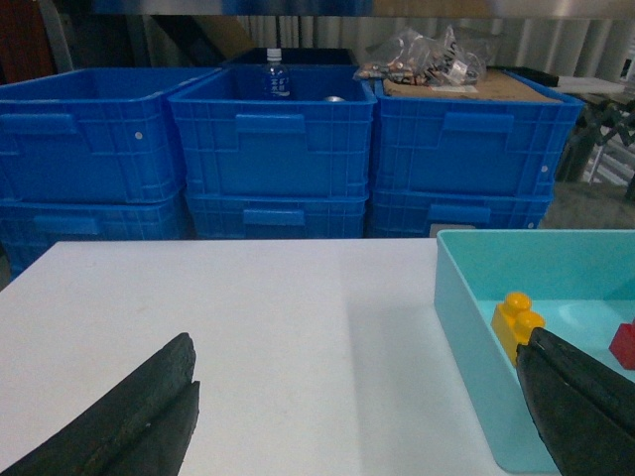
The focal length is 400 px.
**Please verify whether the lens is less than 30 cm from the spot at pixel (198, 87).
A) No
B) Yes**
A) No

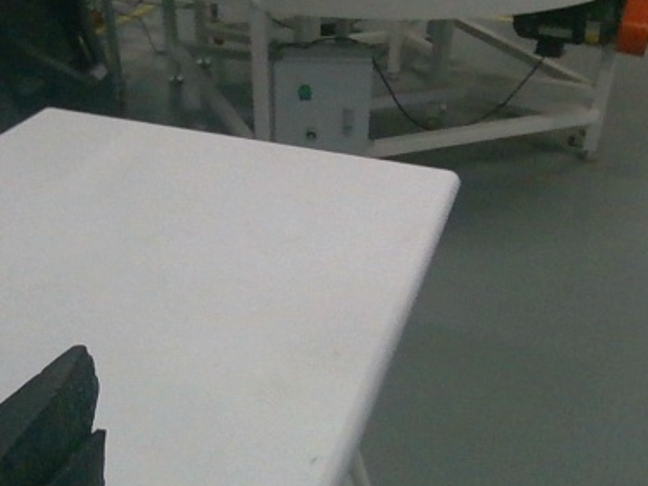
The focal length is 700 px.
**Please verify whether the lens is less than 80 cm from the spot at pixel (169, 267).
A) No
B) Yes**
B) Yes

